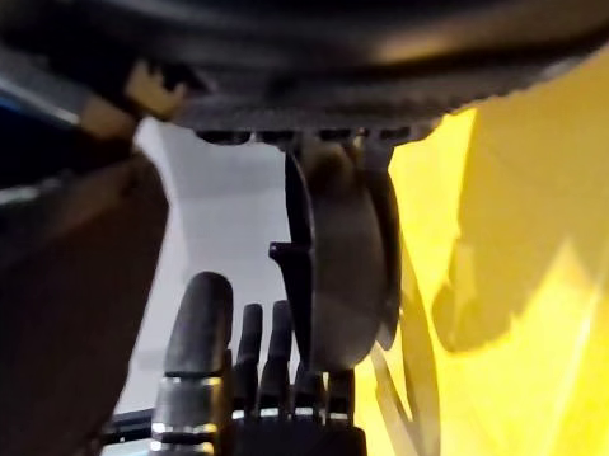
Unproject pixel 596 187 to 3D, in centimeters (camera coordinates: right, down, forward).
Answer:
(6.3, -0.9, 8.9)

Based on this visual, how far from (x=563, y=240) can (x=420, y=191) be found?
0.181ft

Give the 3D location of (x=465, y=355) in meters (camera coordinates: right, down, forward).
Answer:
(0.057, 0.045, 0.145)

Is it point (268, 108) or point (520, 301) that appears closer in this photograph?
point (268, 108)

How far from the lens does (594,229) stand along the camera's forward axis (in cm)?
9.2

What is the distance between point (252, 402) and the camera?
0.639 feet

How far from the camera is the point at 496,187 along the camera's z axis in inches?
4.51

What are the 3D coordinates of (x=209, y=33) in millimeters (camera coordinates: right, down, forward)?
(-12, -24, 46)

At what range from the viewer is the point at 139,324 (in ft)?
0.215

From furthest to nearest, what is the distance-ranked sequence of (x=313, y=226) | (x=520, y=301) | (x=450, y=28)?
(x=313, y=226)
(x=520, y=301)
(x=450, y=28)

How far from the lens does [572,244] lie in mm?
98

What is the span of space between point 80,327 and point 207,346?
0.075 metres

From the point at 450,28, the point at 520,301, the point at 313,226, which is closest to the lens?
the point at 450,28

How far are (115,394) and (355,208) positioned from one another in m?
0.112

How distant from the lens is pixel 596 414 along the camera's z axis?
0.337 ft

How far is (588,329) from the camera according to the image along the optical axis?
0.100m

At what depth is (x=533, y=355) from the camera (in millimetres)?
117

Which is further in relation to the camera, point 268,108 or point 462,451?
point 462,451

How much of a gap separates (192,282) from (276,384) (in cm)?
9.7

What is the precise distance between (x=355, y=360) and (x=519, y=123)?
0.127m

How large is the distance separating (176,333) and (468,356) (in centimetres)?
10.2

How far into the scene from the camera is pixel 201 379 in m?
0.121

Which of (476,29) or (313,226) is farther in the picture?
(313,226)
